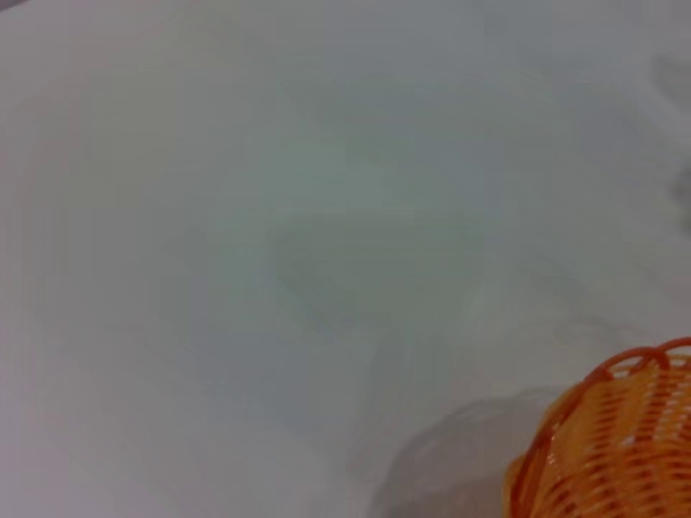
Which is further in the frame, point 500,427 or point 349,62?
point 349,62

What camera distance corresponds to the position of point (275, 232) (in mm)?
305

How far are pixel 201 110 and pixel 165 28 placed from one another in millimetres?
65

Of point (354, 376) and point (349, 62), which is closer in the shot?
point (354, 376)

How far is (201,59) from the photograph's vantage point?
36.0 cm

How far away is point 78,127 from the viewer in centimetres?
31.2

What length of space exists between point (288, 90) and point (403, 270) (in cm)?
12.6

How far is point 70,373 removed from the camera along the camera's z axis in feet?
0.803

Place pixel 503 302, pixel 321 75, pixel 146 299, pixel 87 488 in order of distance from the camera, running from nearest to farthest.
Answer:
pixel 87 488
pixel 146 299
pixel 503 302
pixel 321 75

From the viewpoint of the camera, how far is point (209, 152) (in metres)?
0.323

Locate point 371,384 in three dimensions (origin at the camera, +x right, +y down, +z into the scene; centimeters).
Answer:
(1.4, 5.1, 27.2)

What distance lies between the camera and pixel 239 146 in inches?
13.01

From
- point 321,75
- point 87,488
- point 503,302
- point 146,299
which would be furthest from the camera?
point 321,75

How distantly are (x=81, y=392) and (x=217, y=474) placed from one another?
58mm

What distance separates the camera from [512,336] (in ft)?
0.999

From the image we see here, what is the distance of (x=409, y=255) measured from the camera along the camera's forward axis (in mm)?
317

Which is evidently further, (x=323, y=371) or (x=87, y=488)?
(x=323, y=371)

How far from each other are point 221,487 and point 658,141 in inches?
13.56

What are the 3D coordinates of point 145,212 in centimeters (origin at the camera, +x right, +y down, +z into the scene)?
(-8.6, -2.2, 29.4)

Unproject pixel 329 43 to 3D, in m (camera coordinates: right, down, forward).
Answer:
(-0.005, -0.131, 0.396)

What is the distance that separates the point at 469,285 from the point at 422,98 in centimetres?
13.0

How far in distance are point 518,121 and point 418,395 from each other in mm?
202

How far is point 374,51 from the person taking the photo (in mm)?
402
